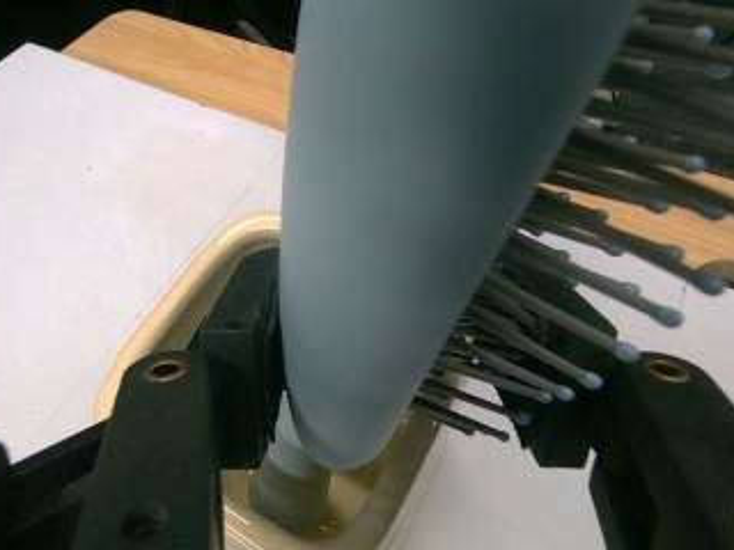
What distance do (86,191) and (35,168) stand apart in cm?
5.0

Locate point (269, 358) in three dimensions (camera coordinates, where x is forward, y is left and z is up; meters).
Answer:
(0.082, 0.016, -0.014)

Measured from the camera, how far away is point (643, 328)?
0.794ft

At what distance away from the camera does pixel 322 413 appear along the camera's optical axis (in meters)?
0.09

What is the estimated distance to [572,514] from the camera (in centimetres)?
20.0

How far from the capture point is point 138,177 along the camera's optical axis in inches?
12.45

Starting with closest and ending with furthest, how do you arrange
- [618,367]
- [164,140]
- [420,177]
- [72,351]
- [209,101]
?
[420,177] → [618,367] → [72,351] → [164,140] → [209,101]

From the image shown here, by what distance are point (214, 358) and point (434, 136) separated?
0.05m

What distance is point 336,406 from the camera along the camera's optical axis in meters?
0.08

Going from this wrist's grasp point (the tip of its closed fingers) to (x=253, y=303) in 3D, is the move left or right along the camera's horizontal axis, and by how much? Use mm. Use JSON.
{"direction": "left", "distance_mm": 23}

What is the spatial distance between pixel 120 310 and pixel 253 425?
0.716 feet

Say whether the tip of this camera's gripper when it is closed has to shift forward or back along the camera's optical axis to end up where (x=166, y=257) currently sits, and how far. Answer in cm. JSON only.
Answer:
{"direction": "forward", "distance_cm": 16.8}

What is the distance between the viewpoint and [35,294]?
27.2 centimetres

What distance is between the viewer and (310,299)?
7.0cm

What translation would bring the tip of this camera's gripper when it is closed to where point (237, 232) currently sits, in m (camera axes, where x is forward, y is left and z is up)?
(0.038, 0.043, 0.019)

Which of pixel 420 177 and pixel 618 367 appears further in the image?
pixel 618 367

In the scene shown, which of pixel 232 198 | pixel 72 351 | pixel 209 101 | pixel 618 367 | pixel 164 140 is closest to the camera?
pixel 618 367

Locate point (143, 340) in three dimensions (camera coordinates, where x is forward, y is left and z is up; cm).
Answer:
(13.3, 6.1, -1.8)

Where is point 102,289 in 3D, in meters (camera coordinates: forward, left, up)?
(0.271, 0.148, -0.008)

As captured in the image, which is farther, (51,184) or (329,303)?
(51,184)

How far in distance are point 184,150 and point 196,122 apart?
27mm

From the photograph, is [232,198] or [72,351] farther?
[232,198]

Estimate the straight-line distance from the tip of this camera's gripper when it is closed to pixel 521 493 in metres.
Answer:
0.14

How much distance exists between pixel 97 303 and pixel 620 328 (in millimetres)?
270

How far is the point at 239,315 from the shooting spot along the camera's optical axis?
0.08 metres

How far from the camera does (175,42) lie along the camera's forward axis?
0.43 metres
